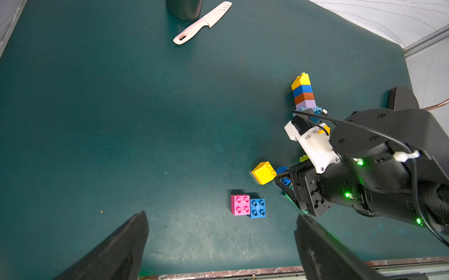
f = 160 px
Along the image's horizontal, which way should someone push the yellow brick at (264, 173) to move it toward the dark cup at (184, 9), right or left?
left

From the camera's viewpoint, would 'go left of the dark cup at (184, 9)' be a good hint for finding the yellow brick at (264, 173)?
no

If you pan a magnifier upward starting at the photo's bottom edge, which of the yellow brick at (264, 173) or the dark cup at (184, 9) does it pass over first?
the yellow brick

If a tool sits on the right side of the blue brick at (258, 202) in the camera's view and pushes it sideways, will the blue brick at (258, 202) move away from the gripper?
no

